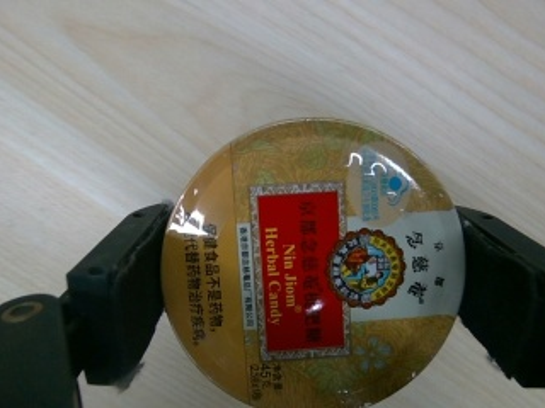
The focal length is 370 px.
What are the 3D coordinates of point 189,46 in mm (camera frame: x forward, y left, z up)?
(144, 32, 61)

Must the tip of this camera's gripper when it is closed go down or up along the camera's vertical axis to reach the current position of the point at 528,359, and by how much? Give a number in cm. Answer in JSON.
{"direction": "down", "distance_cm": 1.9}

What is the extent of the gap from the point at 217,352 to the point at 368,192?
43mm

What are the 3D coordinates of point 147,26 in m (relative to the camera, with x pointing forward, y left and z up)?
(0.143, 0.048, 0.069)

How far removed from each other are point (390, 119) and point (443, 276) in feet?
0.30

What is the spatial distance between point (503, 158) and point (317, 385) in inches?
5.16

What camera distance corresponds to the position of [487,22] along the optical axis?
5.95 inches

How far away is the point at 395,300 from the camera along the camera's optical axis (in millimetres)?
72

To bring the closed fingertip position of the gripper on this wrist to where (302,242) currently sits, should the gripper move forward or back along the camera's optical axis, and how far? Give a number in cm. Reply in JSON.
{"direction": "back", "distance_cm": 4.1}

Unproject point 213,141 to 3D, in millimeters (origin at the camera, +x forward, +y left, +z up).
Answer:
(146, 23, 25)

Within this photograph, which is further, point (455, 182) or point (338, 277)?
point (455, 182)

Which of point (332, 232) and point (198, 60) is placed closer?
point (332, 232)

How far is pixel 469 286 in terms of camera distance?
0.258 ft

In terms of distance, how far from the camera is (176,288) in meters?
0.07

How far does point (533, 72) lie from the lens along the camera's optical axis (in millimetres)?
153

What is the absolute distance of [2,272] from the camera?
0.470ft

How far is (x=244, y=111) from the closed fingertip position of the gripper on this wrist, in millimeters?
60

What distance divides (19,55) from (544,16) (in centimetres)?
21.1

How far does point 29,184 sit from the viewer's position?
0.14 m

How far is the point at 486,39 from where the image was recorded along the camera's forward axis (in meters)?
0.15

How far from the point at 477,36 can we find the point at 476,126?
0.04 meters

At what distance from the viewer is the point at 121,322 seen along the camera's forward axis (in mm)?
64

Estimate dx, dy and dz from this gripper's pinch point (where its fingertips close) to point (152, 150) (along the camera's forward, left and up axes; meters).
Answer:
(0.033, 0.057, 0.030)

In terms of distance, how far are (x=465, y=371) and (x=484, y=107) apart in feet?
0.37
